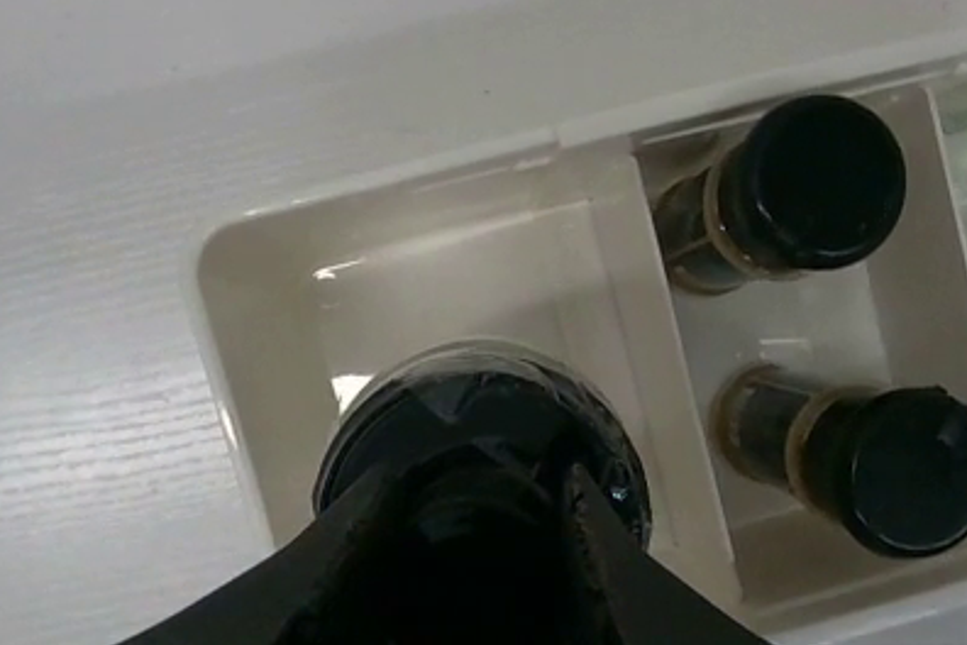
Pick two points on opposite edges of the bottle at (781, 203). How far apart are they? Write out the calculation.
Real size ≈ 3.7 cm
Edges: (760, 118), (799, 272)
Size in the image = √((799 - 760)² + (272 - 118)²) = 159 px
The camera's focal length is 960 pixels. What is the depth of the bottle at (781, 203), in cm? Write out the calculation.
Distance = focal length · real size / size in the image = 960 · 3.7 / 159 = 22.3 cm
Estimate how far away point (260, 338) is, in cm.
26.1
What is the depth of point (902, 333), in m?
0.317
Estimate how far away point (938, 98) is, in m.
0.274
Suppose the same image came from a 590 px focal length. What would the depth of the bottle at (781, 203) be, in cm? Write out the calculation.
Distance = focal length · real size / size in the image = 590 · 3.7 / 159 = 13.7 cm
